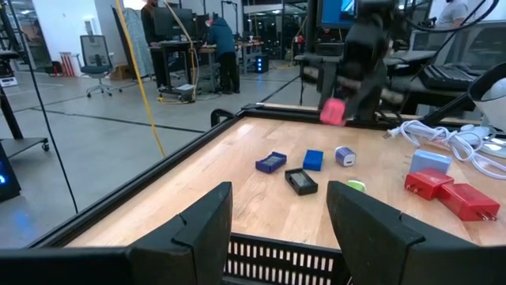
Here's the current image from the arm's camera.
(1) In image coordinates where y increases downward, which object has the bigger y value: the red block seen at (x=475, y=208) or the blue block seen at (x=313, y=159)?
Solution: the red block
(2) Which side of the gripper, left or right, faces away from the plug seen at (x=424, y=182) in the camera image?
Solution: left
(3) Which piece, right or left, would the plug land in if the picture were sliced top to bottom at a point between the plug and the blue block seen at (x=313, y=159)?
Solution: right
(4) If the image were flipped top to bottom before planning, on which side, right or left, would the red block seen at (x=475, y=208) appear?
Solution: right
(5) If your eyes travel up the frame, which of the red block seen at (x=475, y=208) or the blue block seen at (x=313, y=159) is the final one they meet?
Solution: the blue block
